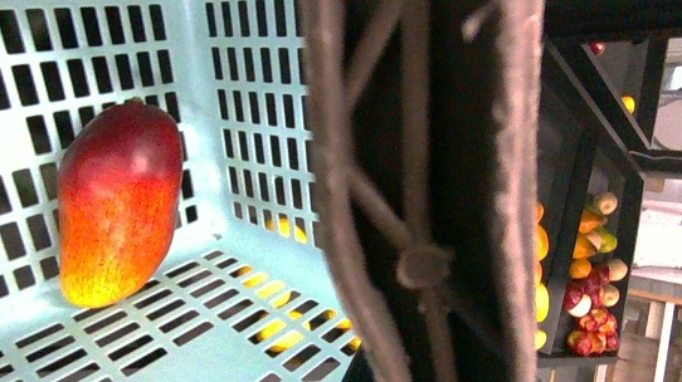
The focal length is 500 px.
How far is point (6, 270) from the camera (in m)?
0.27
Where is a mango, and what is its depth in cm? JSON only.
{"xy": [120, 202], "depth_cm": 25.1}
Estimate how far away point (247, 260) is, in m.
0.34
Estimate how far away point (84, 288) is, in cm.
26.8
